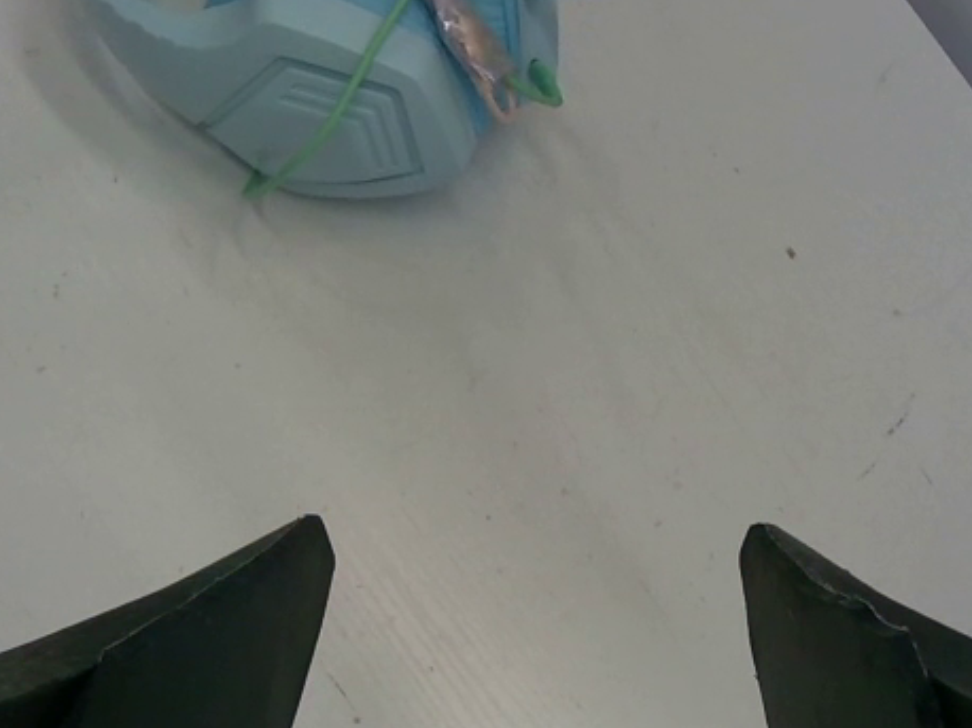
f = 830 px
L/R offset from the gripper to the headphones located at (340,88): Left: 0.083 m.
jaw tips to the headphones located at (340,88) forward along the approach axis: 0.226 m.
